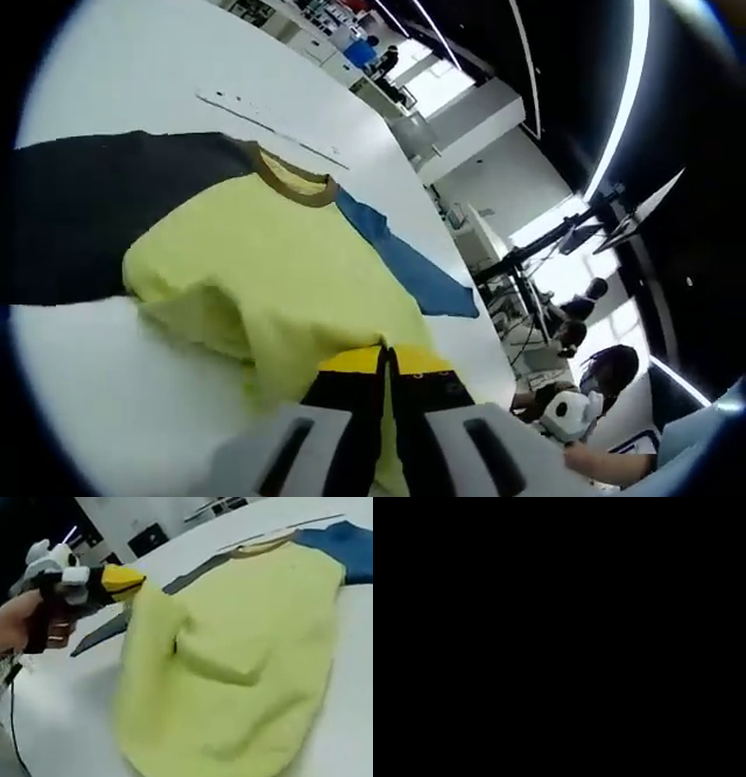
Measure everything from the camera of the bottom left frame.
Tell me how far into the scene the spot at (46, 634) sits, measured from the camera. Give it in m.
About 0.32m

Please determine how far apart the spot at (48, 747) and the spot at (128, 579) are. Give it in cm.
About 27cm

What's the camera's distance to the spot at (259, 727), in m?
About 0.13m

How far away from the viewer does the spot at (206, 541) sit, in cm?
About 77cm

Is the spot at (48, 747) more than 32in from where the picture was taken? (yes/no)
No

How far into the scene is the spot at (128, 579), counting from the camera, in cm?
About 29cm

